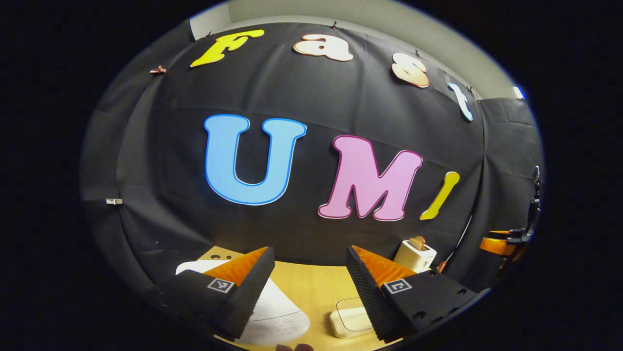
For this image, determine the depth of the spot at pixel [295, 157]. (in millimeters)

In this image, the depth of the spot at pixel [295, 157] is roughly 452 millimetres.

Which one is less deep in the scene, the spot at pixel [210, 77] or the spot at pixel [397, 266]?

In the comparison between the spot at pixel [210, 77] and the spot at pixel [397, 266], the closer to the camera is the spot at pixel [397, 266].

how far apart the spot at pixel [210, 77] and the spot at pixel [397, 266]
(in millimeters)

The straight-line distance between the spot at pixel [210, 77] and the spot at pixel [397, 266] is 717 millimetres.

